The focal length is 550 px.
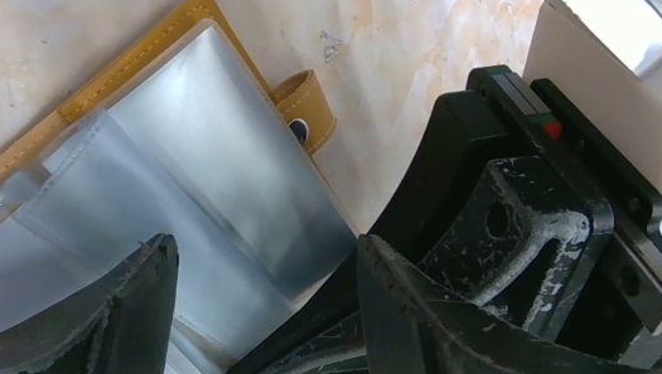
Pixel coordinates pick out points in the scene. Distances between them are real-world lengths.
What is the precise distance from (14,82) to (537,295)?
0.136m

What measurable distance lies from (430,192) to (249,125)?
5.6cm

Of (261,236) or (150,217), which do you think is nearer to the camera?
(150,217)

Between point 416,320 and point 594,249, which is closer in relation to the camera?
point 416,320

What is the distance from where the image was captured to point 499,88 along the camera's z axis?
0.482 ft

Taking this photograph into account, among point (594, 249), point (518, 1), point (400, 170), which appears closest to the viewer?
point (594, 249)

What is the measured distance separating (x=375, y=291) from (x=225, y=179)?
59mm

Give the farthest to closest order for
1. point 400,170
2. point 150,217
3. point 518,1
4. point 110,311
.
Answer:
point 518,1 > point 400,170 > point 150,217 > point 110,311

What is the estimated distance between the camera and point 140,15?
0.153 m

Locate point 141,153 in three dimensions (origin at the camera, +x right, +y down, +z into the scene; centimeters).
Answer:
(-5.2, -0.9, 14.5)

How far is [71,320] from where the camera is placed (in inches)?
3.28

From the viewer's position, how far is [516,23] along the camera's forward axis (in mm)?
308

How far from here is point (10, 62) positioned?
12.9cm

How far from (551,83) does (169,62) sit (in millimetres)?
100

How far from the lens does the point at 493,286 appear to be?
0.124m

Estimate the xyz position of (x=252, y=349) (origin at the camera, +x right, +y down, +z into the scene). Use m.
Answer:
(-0.026, 0.053, 0.176)

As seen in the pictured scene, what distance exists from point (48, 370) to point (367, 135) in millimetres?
180

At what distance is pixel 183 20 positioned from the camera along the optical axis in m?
0.162

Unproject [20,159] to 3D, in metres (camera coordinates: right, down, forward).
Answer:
(-0.081, -0.007, 0.132)

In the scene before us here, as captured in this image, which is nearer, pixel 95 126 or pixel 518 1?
pixel 95 126

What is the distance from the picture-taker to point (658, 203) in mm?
118

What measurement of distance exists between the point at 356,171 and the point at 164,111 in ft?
0.318

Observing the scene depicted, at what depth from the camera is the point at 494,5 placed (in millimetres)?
291
